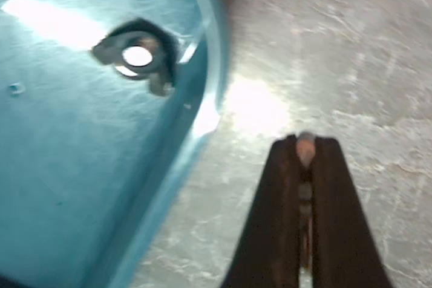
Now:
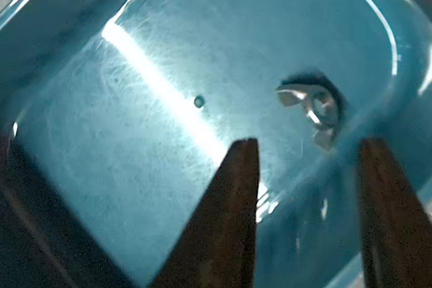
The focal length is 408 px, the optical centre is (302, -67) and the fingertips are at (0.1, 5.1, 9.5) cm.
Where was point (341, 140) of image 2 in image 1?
[179, 77]
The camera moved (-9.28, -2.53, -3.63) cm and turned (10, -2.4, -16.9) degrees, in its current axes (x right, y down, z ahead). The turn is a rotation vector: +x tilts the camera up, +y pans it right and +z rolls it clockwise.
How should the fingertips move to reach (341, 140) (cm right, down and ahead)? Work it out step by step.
In image 1: (179, 77)
Lens distortion: small
Corrected for the turn = (179, 77) rotated by (-10, 2.4, 16.9) degrees = (140, 116)
Parallax in x = 140 - 341 = -201 px
Pixels from centre = 140 - 302 = -162 px
Depth = (focal length · move right - pixels from centre · move ahead) / parallax = (408 · (-9.28) - (-162) · (-3.63)) / (-201) = (-3786.24 - 588.06) / (-201) = -4374.3 / (-201) = 21.8 cm
Right of the camera ≈ 2.1 cm
Down from the camera ≈ 10.3 cm
From the fingertips = (right, down, depth) - fingertips = (2.1, 10.3, 21.8) - (0.1, 5.1, 9.5) = (2.0, 5.2, 12.3) cm
Between the fingers? no
